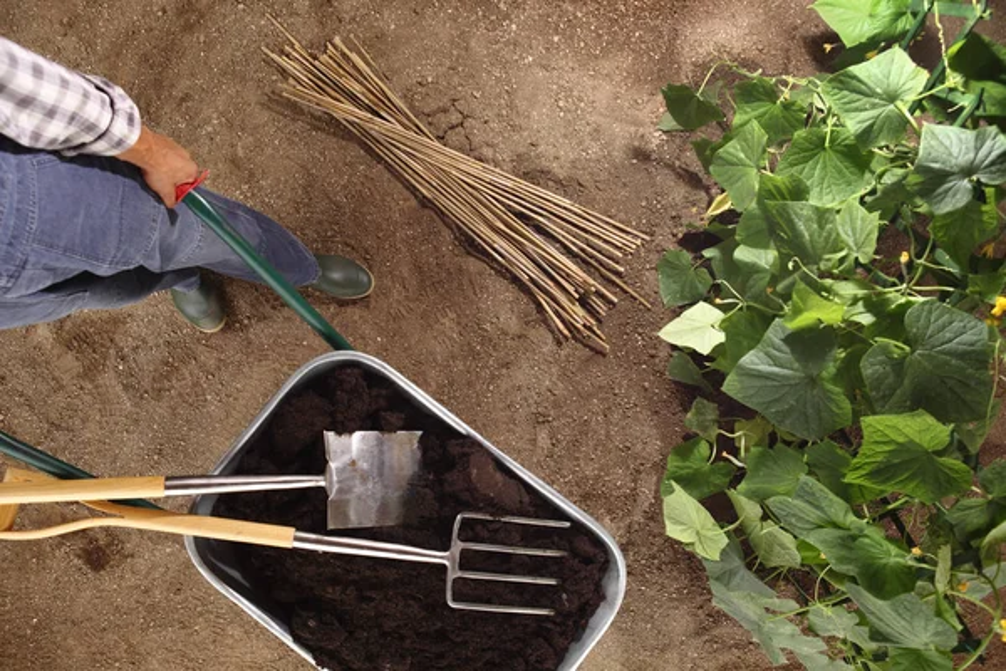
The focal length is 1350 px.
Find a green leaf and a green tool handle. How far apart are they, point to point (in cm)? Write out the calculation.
Green leaf: at (933, 366), depth ≈ 241.9 cm
Green tool handle: at (265, 270), depth ≈ 253.8 cm
Gap across the image ≈ 122.7 cm
Depth gap = 253.8 - 241.9 = 11.9 cm
Total distance = √(gap across the image² + depth gap²) = √(122.7² + 11.9²) = 123.3 cm
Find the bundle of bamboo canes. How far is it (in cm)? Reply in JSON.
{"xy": [473, 193], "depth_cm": 324.2}
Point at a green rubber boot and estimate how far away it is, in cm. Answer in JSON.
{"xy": [342, 277], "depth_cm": 319.9}
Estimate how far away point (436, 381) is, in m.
3.272
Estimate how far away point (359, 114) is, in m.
3.240
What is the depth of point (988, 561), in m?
2.503
